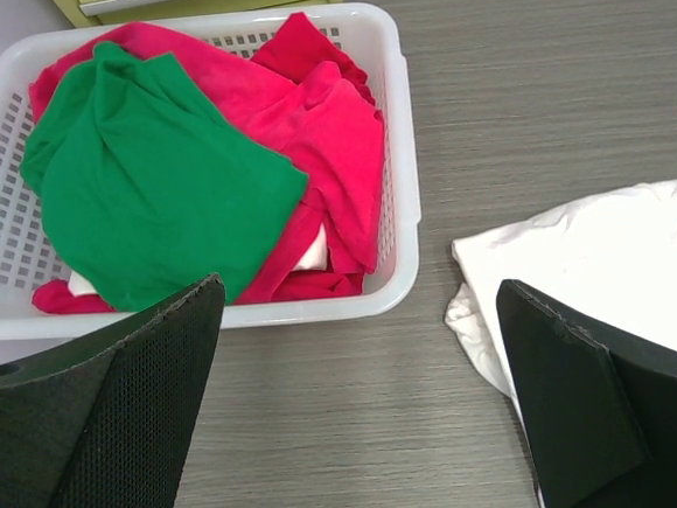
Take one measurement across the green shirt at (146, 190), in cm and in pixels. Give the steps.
Real span ≈ 17.1 cm
Edges: (75, 270), (218, 111)
Apparent span = sqrt((218 - 75)^2 + (270 - 111)^2) = 214 px
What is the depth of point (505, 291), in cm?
14.1
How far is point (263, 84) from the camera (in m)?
0.38
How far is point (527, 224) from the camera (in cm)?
39.3
